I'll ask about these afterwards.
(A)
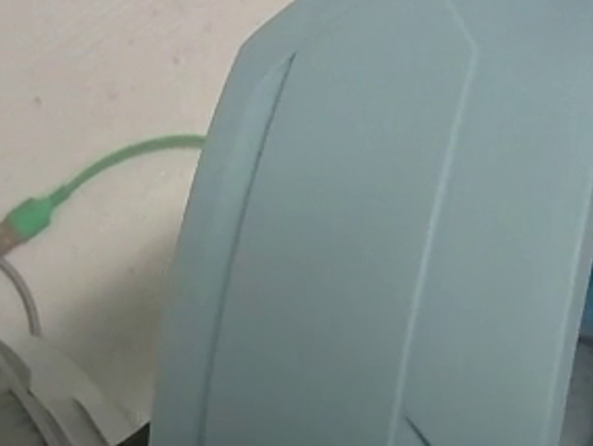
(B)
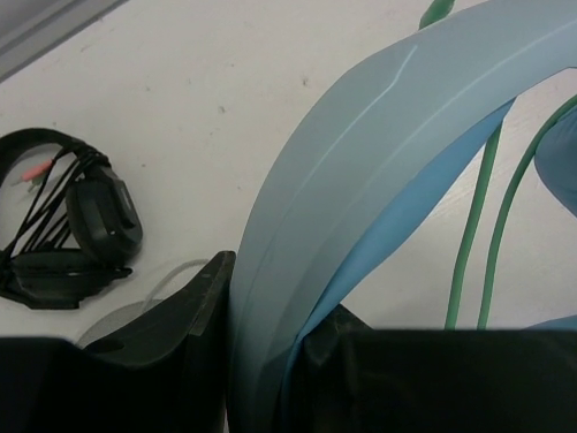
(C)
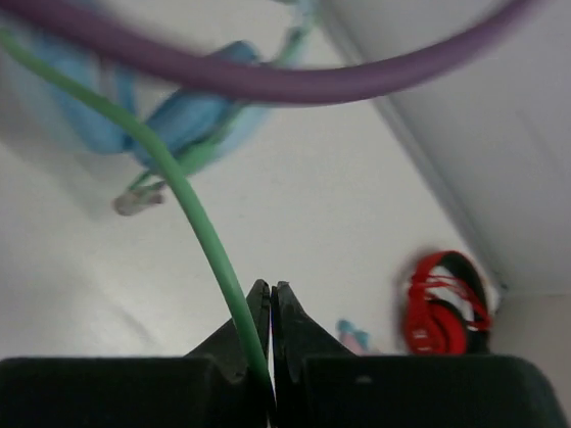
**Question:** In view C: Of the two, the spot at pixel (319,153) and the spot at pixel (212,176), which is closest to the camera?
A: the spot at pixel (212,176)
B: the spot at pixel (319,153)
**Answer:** A: the spot at pixel (212,176)

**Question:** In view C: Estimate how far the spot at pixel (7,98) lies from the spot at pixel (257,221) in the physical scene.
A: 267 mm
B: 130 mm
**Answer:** A: 267 mm

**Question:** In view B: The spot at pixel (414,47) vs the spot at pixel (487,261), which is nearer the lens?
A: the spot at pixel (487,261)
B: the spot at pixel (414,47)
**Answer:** B: the spot at pixel (414,47)

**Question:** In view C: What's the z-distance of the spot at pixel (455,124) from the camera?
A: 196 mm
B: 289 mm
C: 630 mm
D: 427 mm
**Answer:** C: 630 mm

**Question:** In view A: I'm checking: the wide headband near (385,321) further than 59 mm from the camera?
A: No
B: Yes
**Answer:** B: Yes

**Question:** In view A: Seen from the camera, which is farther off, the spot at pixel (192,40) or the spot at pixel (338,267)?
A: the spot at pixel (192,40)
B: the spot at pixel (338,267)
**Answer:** A: the spot at pixel (192,40)

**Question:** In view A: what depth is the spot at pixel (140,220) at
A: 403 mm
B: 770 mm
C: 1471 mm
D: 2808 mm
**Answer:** A: 403 mm

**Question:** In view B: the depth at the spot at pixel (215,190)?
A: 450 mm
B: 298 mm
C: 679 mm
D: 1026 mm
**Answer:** A: 450 mm

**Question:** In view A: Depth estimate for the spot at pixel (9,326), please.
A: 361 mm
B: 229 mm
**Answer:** A: 361 mm

